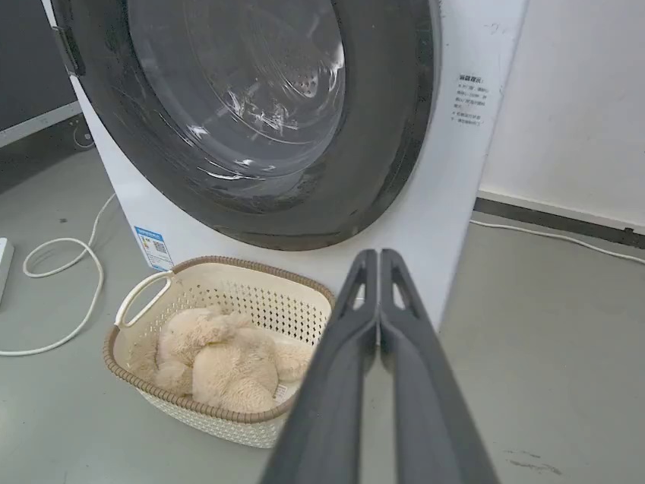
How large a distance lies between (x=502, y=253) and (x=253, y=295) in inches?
23.62

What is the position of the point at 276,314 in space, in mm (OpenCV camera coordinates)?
(-81, 129, 680)

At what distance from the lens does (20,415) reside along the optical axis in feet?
2.064

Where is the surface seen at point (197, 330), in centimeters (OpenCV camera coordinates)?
(-18.0, 12.9, 57.1)

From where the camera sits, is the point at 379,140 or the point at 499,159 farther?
the point at 499,159

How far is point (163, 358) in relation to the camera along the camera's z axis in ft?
1.929

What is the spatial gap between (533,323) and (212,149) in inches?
26.53

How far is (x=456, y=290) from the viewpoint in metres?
0.791

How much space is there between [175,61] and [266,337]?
0.419m

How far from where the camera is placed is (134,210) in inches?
28.60

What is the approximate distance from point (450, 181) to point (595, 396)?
50.2 cm

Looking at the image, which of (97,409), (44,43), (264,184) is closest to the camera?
(264,184)

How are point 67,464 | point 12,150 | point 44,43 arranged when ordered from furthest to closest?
1. point 12,150
2. point 44,43
3. point 67,464

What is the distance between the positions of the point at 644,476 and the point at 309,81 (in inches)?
28.91

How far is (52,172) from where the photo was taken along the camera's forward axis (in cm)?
125.2

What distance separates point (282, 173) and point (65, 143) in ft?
4.150

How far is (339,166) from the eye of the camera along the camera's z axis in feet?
1.383

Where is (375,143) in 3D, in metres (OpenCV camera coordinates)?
(0.054, -0.101, 0.378)

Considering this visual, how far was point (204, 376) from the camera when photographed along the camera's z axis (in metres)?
0.552

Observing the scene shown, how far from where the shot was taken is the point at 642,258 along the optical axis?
2.704 ft

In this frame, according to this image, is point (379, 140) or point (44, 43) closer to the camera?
point (379, 140)

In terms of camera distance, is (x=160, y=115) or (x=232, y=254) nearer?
(x=160, y=115)

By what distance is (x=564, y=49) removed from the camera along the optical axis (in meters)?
0.695
